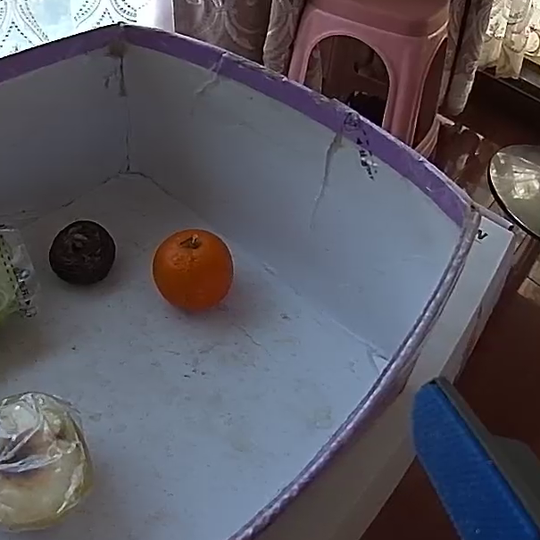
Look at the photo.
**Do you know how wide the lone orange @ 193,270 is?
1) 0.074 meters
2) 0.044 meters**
2) 0.044 meters

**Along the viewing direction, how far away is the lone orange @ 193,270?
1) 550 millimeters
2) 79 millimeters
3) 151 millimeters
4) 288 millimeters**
4) 288 millimeters

